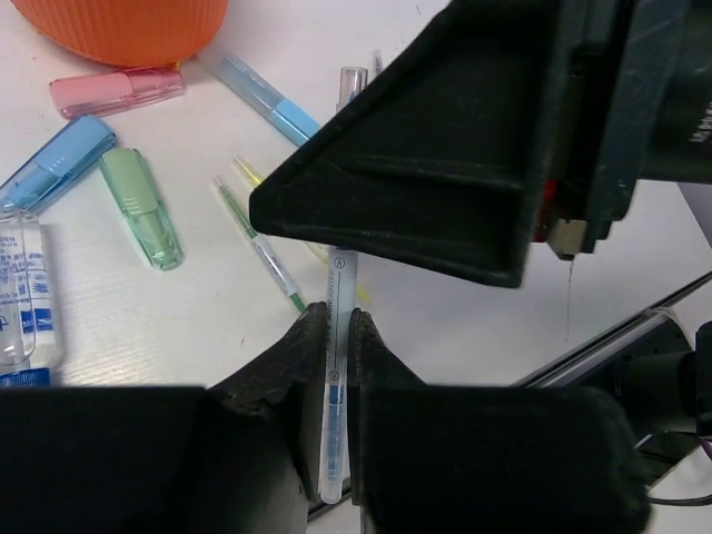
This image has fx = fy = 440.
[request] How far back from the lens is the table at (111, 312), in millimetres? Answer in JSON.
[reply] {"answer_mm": 265}
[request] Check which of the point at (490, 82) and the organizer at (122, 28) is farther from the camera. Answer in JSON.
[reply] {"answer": "organizer at (122, 28)"}
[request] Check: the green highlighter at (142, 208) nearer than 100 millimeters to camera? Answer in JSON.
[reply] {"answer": false}
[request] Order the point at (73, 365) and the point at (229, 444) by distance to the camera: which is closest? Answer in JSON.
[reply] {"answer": "point at (229, 444)"}
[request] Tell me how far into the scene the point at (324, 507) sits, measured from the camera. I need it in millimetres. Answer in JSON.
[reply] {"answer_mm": 276}
